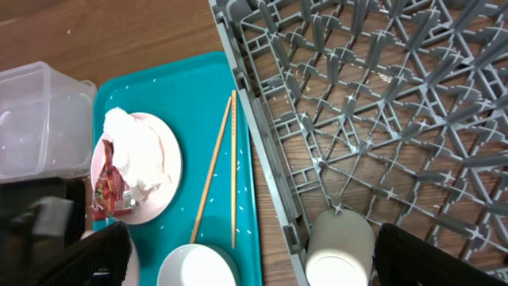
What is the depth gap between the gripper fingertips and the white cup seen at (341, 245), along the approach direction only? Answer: The white cup seen at (341, 245): 0.112 m.
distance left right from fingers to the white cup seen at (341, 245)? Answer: From here, 0.086 m to the right.
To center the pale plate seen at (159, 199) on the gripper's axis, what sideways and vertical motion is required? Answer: You'd move 0.154 m to the left and 0.192 m down.
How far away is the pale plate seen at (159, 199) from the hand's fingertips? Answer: roughly 0.369 m
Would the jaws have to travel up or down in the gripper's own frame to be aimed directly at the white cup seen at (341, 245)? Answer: To aim directly at the white cup seen at (341, 245), the end effector must shift, in its own frame, down.
